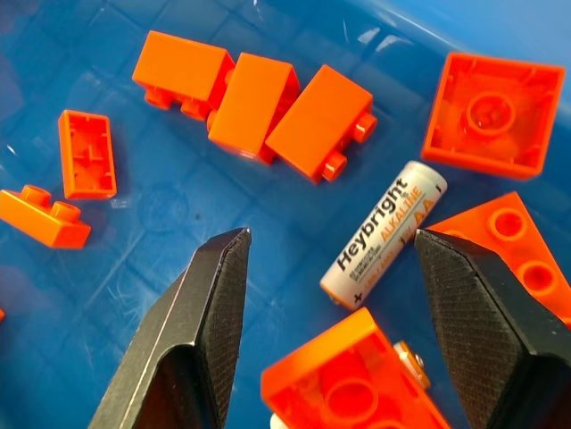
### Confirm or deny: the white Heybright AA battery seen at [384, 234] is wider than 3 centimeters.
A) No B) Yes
A

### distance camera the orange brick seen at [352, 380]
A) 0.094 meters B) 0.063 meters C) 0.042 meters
A

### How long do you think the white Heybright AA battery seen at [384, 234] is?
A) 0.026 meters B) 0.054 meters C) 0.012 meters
B

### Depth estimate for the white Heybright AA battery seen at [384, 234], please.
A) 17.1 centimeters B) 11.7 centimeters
B

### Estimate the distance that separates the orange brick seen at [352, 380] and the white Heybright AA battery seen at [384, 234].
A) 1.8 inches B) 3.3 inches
A

